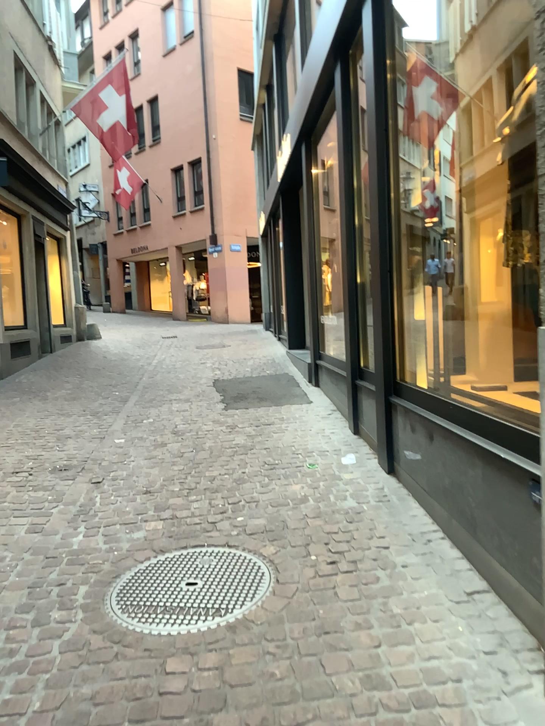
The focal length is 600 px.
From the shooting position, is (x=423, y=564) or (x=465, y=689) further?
(x=423, y=564)

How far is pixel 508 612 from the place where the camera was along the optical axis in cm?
220

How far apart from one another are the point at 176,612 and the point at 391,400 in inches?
74.4

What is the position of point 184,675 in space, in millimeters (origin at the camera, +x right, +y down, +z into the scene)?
(-288, 1061, 1997)

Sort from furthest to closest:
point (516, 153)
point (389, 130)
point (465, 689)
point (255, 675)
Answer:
point (389, 130)
point (516, 153)
point (255, 675)
point (465, 689)

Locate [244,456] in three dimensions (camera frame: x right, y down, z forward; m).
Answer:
(-0.20, 0.74, 4.40)

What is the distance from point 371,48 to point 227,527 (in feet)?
9.57

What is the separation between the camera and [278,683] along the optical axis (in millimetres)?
1920

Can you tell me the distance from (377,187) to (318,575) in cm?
235

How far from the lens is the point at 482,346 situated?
3.83m

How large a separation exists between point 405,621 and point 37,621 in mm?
1441

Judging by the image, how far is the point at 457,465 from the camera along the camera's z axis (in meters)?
2.72

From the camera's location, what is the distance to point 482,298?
3811 millimetres

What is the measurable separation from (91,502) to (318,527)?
1.45 meters

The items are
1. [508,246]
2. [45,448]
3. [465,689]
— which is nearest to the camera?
[465,689]

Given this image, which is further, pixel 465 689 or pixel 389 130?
pixel 389 130

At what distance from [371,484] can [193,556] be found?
1281mm

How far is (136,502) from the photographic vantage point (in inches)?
142

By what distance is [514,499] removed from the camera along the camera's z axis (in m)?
2.16

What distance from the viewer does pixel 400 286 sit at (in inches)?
147

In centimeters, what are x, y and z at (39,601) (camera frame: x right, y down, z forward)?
(-98, 104, 255)

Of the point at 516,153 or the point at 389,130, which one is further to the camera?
the point at 389,130

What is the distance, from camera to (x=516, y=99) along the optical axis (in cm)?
257
